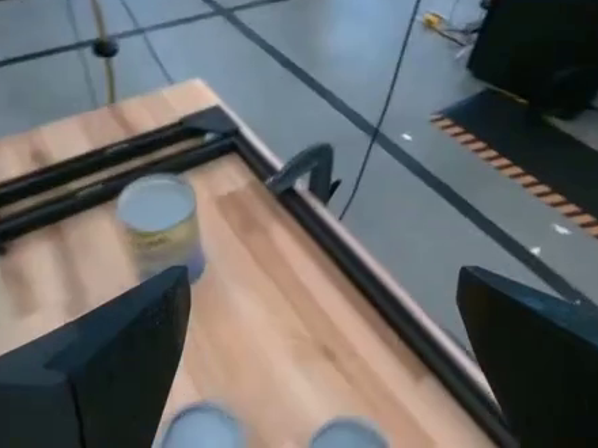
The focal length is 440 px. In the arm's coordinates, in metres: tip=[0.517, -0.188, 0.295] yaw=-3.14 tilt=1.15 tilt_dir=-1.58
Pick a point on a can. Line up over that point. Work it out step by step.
Can: at (158, 198)
Spot straight below the gripper: below the image
Gap right in the image ≈ -0.120 m
Gap up in the image ≈ 0.215 m
Image right, in the arm's axes = (cos(yaw), sin(yaw)) = (cos(-3.14), sin(-3.14)) = (-1.000, -0.002)
Image up, in the arm's axes = (-sin(yaw), cos(yaw)) = (0.002, -1.000)
Move = gap right * image right + gap up * image up = -0.120 * (-1.000, -0.002) + 0.215 * (0.002, -1.000) = (0.120, -0.215) m
Goal = tip + move = (0.517, -0.188) + (0.120, -0.215) = (0.637, -0.403) m
Distance to move = sqrt(0.120^2 + (-0.215)^2) = 0.246 m
Lined up before moving (within 0.02 m)? 0.246 >= 0.02, so no
